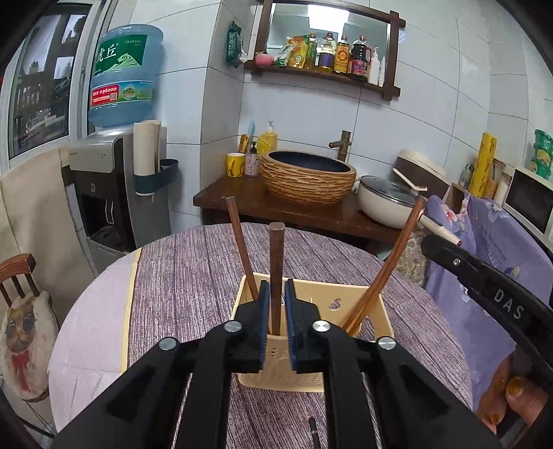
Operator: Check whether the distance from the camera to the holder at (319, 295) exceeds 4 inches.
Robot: Yes.
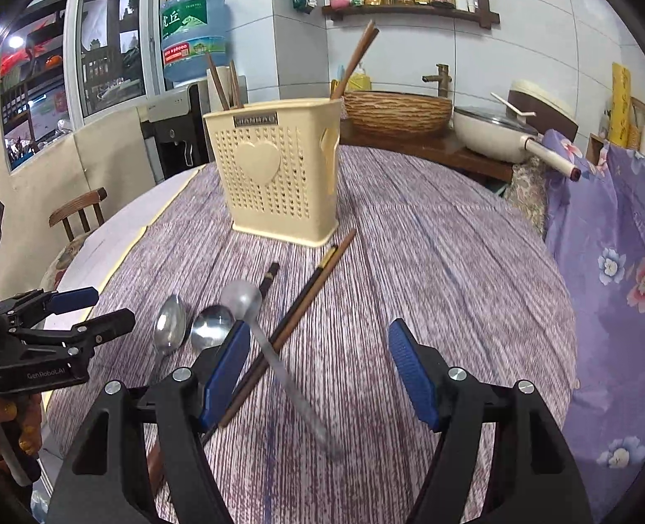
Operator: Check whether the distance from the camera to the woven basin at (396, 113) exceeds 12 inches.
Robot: Yes.
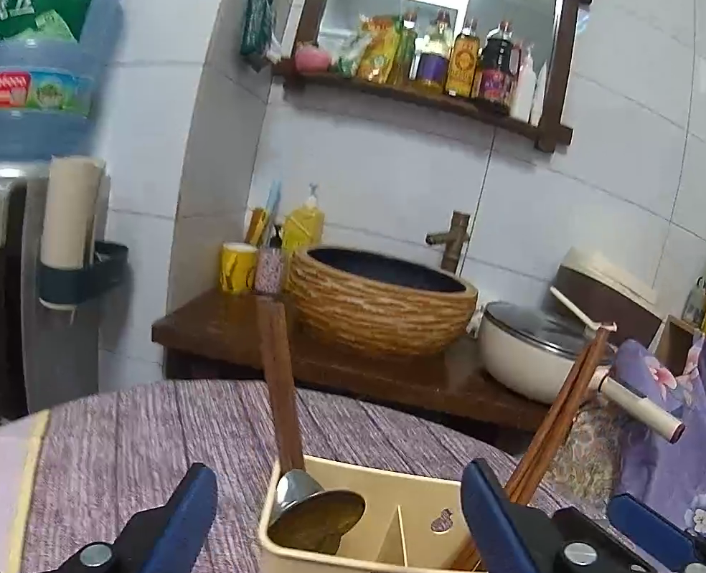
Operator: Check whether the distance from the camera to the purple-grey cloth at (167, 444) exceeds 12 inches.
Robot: Yes.
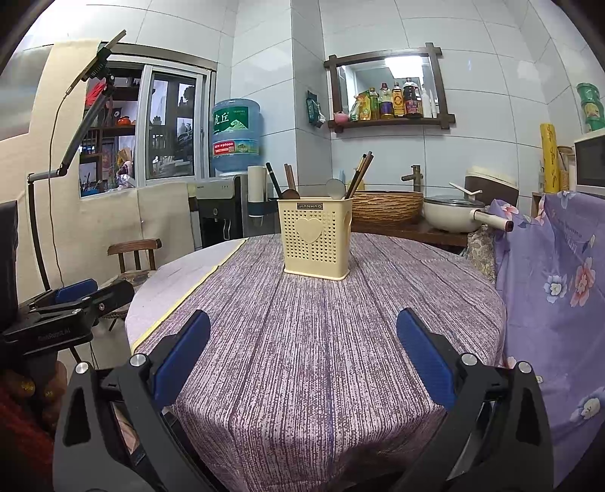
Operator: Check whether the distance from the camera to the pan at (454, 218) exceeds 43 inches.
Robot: No.
